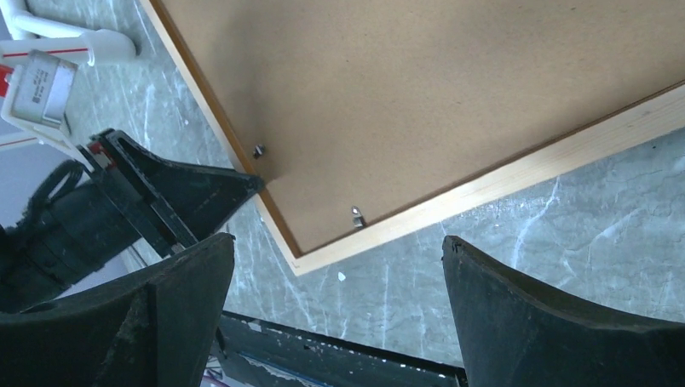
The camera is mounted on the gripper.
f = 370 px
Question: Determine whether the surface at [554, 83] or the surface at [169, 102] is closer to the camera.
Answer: The surface at [554, 83]

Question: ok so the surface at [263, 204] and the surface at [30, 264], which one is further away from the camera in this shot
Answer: The surface at [263, 204]

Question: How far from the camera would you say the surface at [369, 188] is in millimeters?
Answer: 263 mm

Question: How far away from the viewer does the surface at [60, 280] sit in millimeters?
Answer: 250 mm

